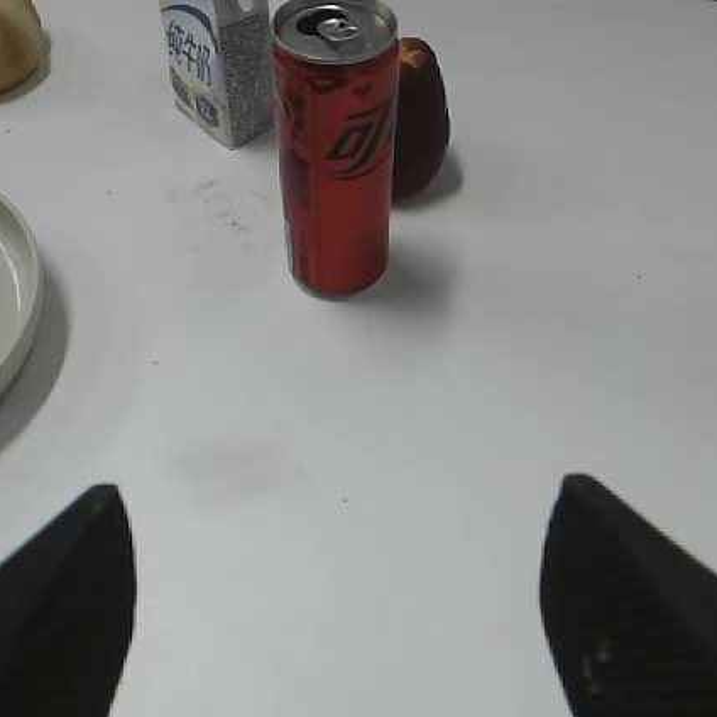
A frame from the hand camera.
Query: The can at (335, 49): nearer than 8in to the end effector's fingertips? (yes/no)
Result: no
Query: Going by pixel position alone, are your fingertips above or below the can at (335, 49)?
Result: below
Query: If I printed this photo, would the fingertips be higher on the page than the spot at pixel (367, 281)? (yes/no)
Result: no
